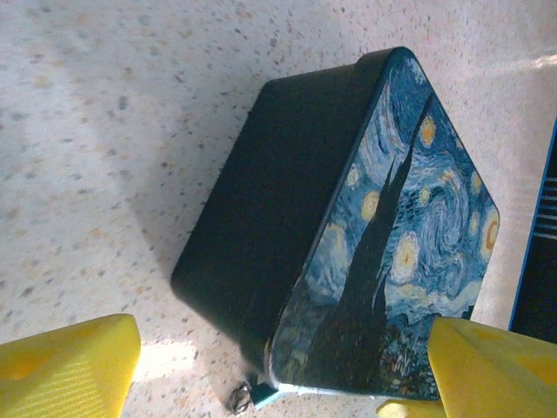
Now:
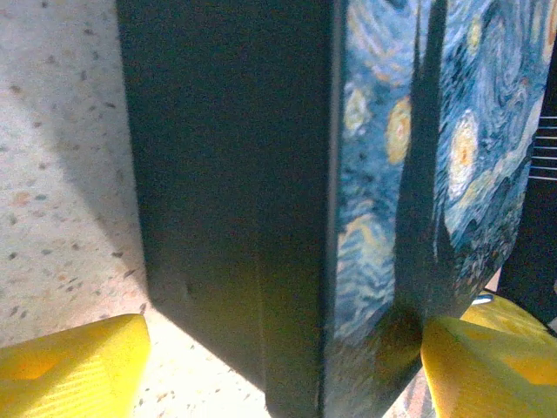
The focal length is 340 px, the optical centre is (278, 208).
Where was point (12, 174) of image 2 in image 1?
[137, 277]
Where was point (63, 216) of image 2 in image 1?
[158, 298]
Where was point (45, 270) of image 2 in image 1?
[146, 330]
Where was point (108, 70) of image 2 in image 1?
[190, 212]
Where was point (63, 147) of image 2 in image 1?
[163, 259]
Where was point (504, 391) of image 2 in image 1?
on the gripper
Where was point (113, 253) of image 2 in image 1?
[182, 319]
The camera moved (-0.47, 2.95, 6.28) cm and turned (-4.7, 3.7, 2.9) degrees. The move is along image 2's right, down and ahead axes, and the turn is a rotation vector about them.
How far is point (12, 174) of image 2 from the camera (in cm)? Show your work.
In image 1: (137, 277)
Lens distortion: small
Without the rotation = (137, 277) rotated by (4.7, -3.7, -2.9) degrees = (116, 258)
Parallax in x = 116 - 12 = 104 px
Pixels from centre = 116 - 278 = -162 px
Depth = (focal length * move right - pixels from centre * move ahead) / parallax = (340 * (-0.47) - (-162) * 6.28) / 104 = (-159.8 - (-1017.36)) / 104 = 857.56 / 104 = 8.2 cm
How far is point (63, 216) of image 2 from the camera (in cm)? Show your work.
In image 1: (158, 298)
Lens distortion: small
Without the rotation = (158, 298) rotated by (4.7, -3.7, -2.9) degrees = (139, 277)
Parallax in x = 139 - 63 = 76 px
Pixels from centre = 139 - 278 = -139 px
Depth = (focal length * move right - pixels from centre * move ahead) / parallax = (340 * (-0.47) - (-139) * 6.28) / 76 = (-159.8 - (-872.92)) / 76 = 713.12 / 76 = 9.4 cm
